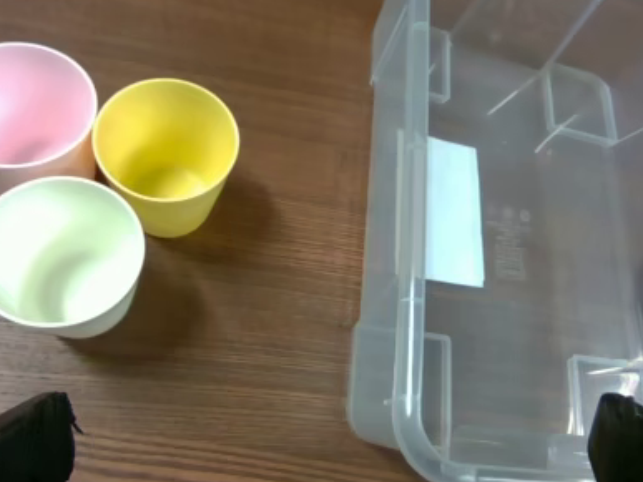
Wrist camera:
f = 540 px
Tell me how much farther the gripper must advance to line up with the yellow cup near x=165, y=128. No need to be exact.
Approximately 260 millimetres.
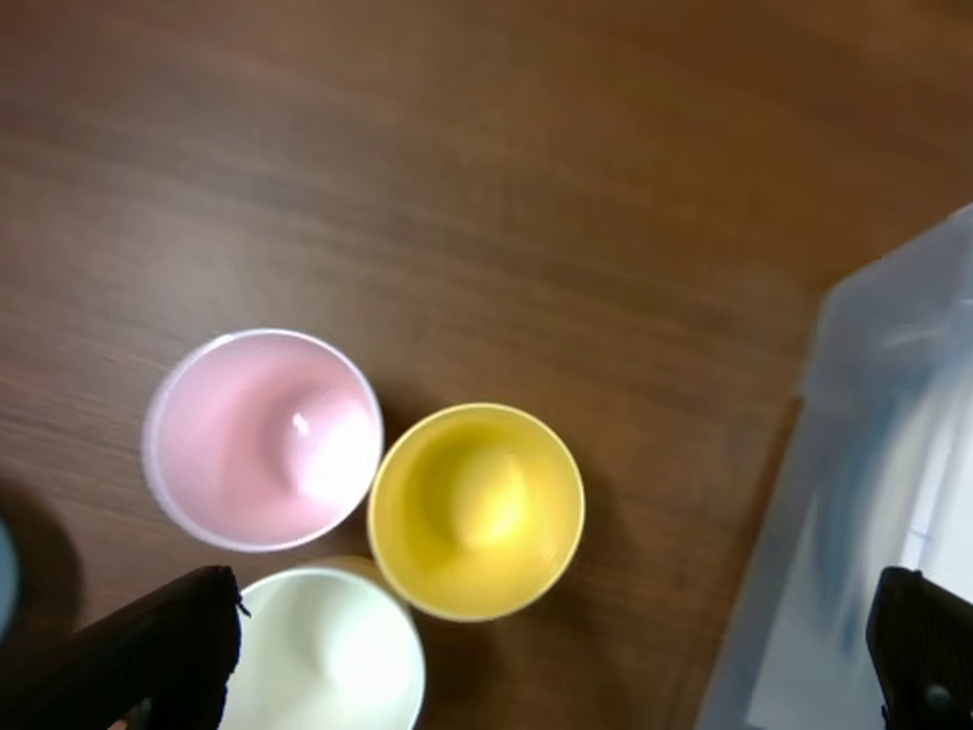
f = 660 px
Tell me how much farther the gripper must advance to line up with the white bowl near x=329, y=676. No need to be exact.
Approximately 129 millimetres.
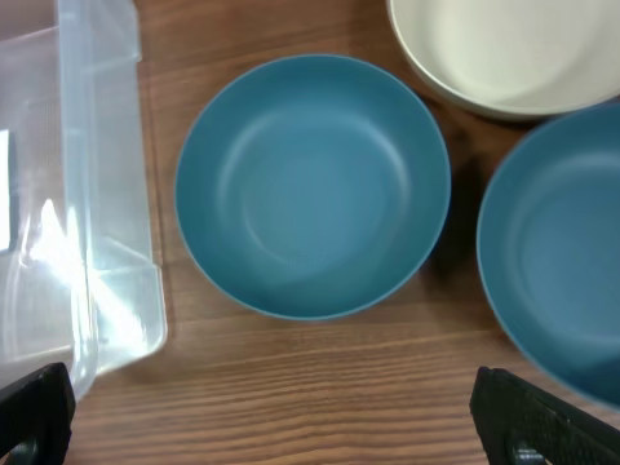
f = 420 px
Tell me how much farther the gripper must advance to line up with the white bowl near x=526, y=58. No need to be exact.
Approximately 302 millimetres.
